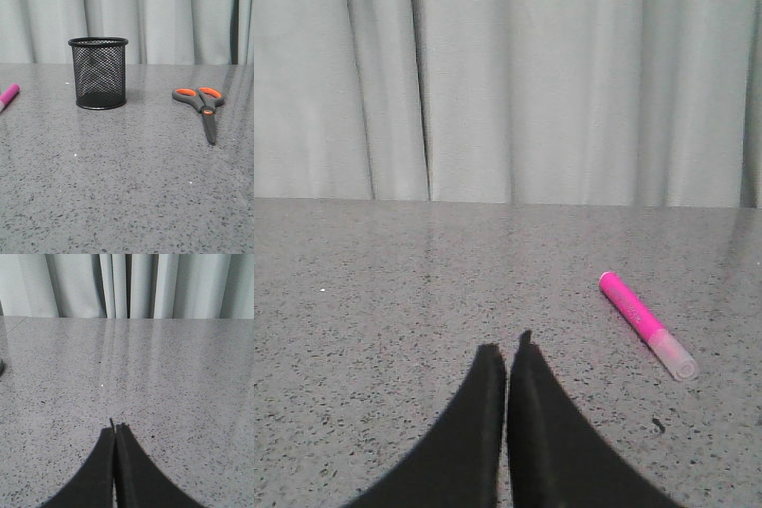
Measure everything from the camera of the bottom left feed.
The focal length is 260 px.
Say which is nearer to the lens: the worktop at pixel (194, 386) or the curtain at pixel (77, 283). The worktop
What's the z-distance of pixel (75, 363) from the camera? 37.9 cm
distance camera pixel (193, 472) 20.6 cm
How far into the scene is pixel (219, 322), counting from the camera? 59.8 cm
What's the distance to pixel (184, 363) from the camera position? 39.0 cm
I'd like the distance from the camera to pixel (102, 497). 6.5 cm
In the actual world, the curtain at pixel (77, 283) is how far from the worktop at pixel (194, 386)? 42.8 cm
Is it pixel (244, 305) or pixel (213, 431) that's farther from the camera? Pixel (244, 305)
